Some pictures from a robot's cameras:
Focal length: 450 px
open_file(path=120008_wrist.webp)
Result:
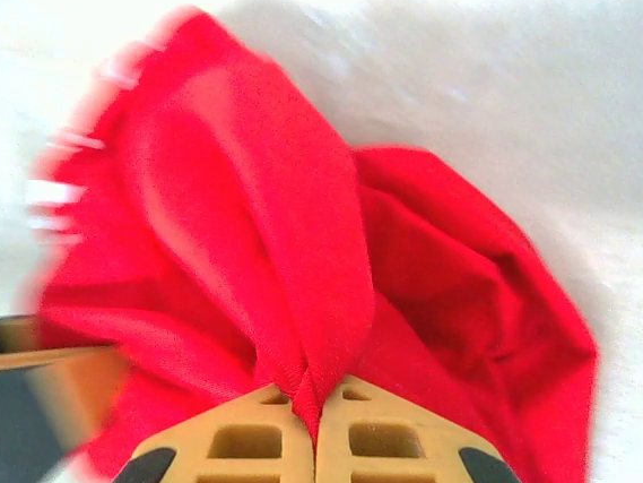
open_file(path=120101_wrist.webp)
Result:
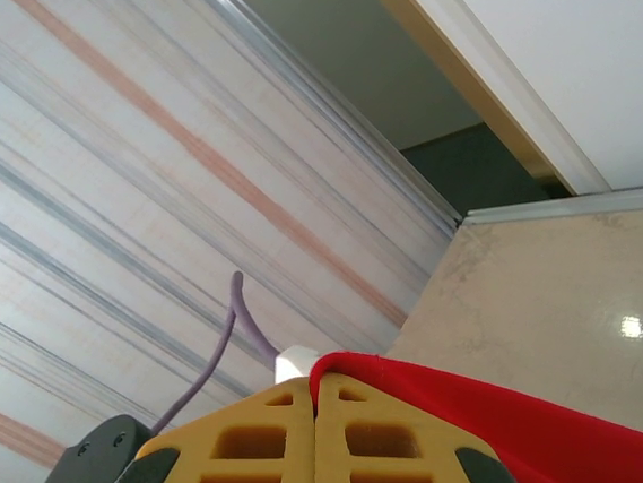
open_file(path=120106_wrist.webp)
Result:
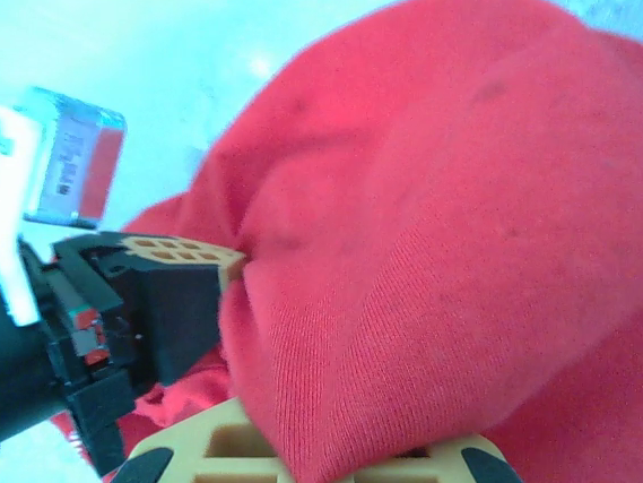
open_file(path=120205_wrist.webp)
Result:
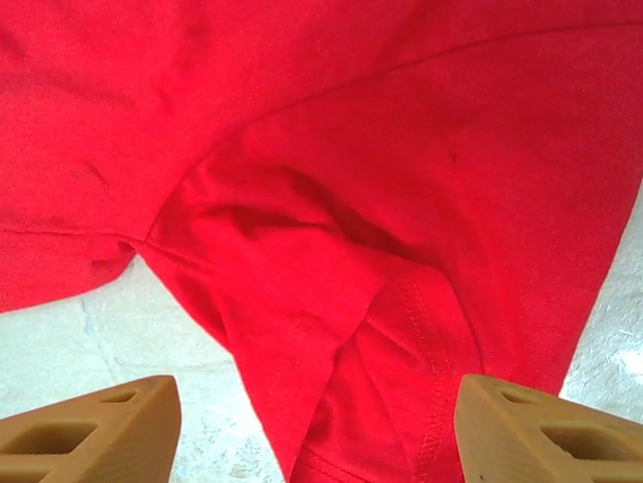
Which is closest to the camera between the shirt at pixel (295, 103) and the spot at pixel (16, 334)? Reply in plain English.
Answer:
Checking the shirt at pixel (295, 103) against the spot at pixel (16, 334), the one with less depth is the shirt at pixel (295, 103).
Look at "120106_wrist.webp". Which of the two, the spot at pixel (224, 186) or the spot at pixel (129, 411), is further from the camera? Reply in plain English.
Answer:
Comparing the spot at pixel (129, 411) and the spot at pixel (224, 186), the more distant object is the spot at pixel (224, 186).
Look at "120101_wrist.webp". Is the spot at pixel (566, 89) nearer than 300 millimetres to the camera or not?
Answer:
no
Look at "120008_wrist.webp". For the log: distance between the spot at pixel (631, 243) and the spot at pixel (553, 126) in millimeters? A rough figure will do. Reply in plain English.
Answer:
The spot at pixel (553, 126) lies at a distance from the spot at pixel (631, 243) of about 55 millimetres.
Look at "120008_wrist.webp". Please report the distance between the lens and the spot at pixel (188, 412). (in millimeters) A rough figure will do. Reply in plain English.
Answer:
The camera depth at the spot at pixel (188, 412) is 183 millimetres.
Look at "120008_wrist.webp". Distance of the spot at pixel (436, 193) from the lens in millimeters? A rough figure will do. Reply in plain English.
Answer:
From the lens, the spot at pixel (436, 193) is about 183 millimetres away.
